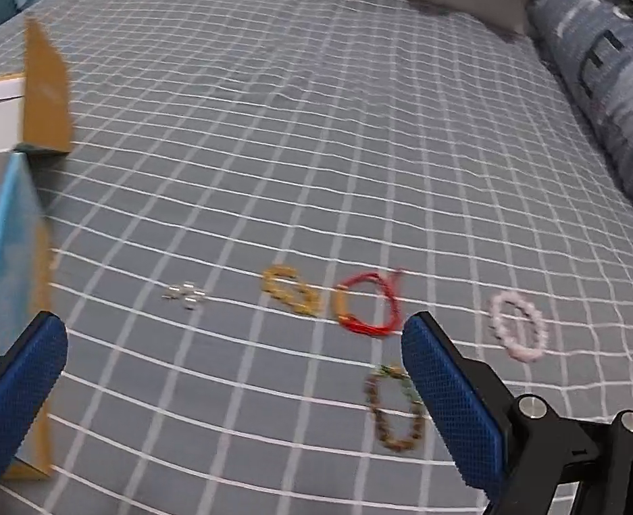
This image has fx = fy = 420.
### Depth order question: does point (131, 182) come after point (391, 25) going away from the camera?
No

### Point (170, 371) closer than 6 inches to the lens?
No

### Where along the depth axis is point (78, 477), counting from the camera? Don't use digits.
Nine inches

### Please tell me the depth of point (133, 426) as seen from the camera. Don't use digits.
Ten inches

